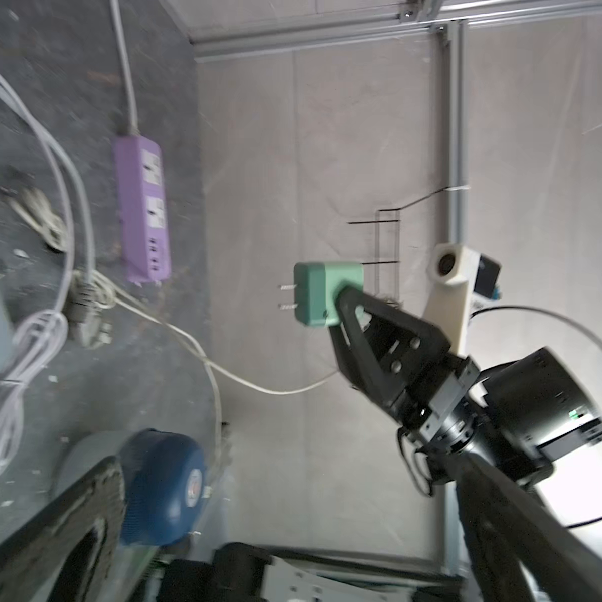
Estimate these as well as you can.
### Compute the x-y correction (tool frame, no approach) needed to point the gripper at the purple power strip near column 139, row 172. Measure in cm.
17.2 centimeters left, 2.5 centimeters up

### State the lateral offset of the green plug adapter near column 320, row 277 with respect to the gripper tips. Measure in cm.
2.0 centimeters right

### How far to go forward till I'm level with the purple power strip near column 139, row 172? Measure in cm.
~33.7 centimeters

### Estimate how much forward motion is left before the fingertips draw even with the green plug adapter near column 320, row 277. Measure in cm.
~14.0 centimeters

